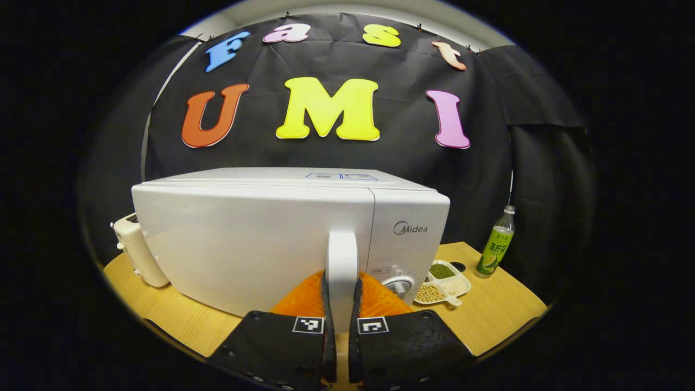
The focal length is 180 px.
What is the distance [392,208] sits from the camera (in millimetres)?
128

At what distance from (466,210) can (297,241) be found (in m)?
0.693

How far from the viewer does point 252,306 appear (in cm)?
14.5

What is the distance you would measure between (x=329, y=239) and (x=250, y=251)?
73 mm

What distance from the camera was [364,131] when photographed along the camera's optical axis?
1.769 ft

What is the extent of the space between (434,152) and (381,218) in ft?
1.828

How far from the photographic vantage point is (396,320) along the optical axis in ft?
0.210

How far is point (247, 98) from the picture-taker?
1.505 ft

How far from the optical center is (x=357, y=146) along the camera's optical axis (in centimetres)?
54.5

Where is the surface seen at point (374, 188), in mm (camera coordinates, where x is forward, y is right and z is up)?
(141, 24, 9)

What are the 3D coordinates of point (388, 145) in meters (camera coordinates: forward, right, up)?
(0.551, 0.144, 0.199)

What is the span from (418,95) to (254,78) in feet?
2.127

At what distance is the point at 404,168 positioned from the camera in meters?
0.562

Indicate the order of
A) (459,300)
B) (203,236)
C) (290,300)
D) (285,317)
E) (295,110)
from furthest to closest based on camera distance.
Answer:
(295,110) → (459,300) → (203,236) → (290,300) → (285,317)

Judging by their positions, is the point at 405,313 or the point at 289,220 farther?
the point at 289,220

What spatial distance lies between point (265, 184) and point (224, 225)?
0.184 ft

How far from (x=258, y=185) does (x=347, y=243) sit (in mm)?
87

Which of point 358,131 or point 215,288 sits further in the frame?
point 358,131

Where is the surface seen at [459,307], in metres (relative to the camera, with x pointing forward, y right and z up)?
(0.214, 0.218, -0.240)

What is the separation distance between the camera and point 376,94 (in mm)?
522

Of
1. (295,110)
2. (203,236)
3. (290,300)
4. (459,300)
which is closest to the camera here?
(290,300)

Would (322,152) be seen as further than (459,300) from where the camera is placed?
Yes

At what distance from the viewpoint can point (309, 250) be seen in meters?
0.132
